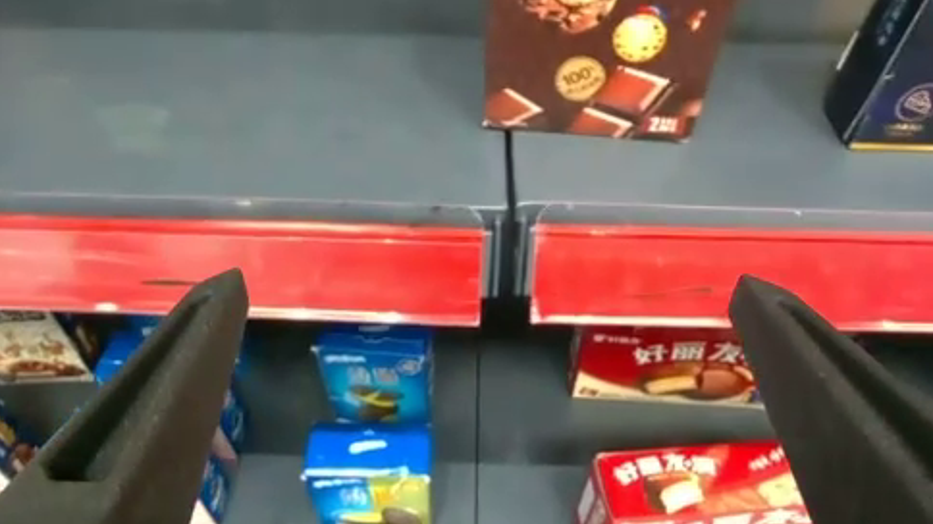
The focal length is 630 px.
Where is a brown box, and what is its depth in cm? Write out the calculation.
Pixel: (608, 43)
Edges: (484, 47), (715, 53)
Size in pixels = √((715 − 484)² + (53 − 47)²) = 231 px
True size ≈ 9.1 cm
Distance from the camera = focal length × true size / size in pixels = 630 × 9.1 / 231 = 24.8 cm
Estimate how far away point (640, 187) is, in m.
0.256
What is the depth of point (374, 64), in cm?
32.6
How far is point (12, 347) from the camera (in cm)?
63.4
